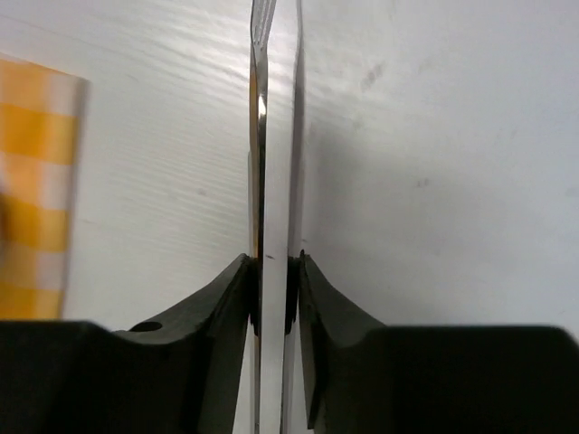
Input: At what distance from the camera does the spot at (486,135) appear?
[A] 6.8 in
[B] 4.1 in
Output: A
Input: How far does the spot at (158,49) lie from the point of view of this shot?
[A] 6.8 in
[B] 14.4 in
[C] 1.5 in
[D] 3.2 in
Output: A
Input: Am I right that the spot at (124,280) is closer to the camera than the spot at (429,173), or not?
[A] Yes
[B] No
Output: B
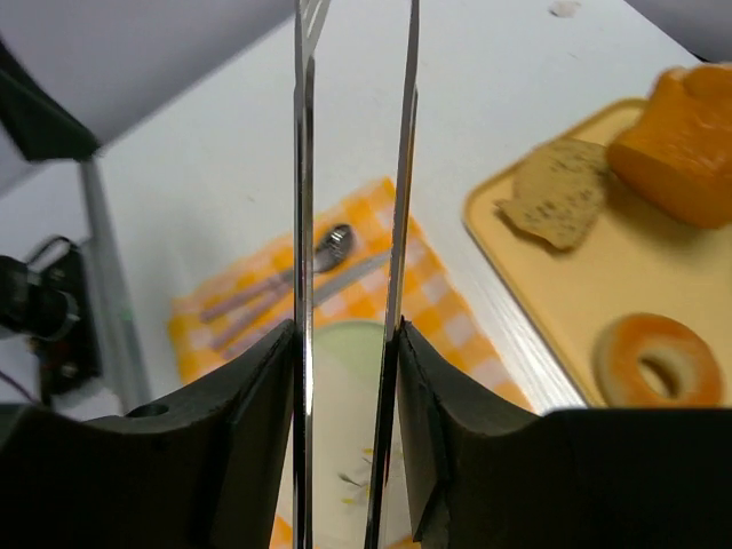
Input: At what distance from the camera does the spot at (695,438) appear?
[A] 1.3 in
[B] 2.8 in
Output: A
Input: How far does the spot at (438,277) lie from the point of view of this shot?
[A] 17.8 in
[B] 27.2 in
[C] 7.6 in
[D] 11.6 in
Output: A
Input: Am I right that the spot at (387,209) is closer to the camera than the spot at (56,233), or not?
[A] No
[B] Yes
Output: B
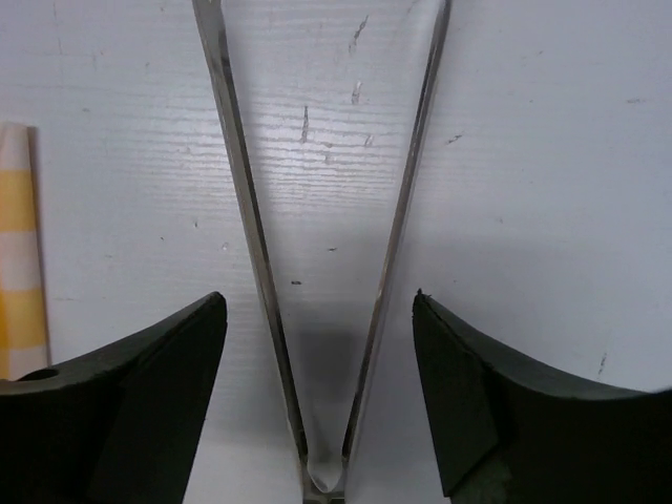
Input: At what distance from the camera does the spot at (394,122) appear?
[A] 6.9 in
[B] 4.3 in
Output: A
Input: How far does the spot at (412,475) lie from the point of view of this shot?
[A] 7.6 in
[B] 14.6 in
Output: A
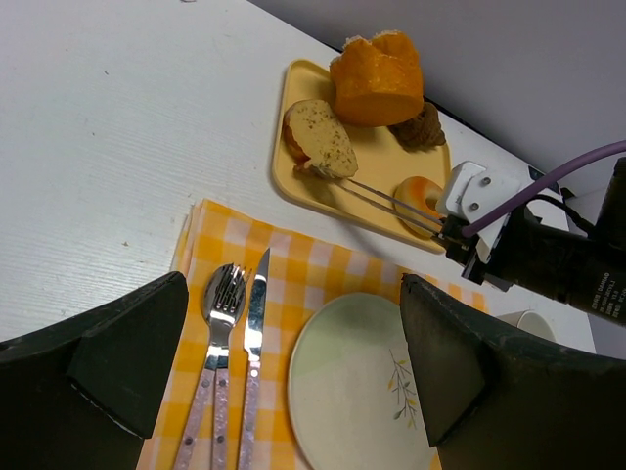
Input: At what distance from the camera does the spot at (169,134) appear?
[A] 168.9 in
[B] 16.1 in
[C] 77.2 in
[D] 35.3 in
Output: B
Input: How far does the spot at (286,258) lie from the point of view of this shot?
[A] 16.9 in
[B] 4.6 in
[C] 7.1 in
[D] 10.9 in
Output: A
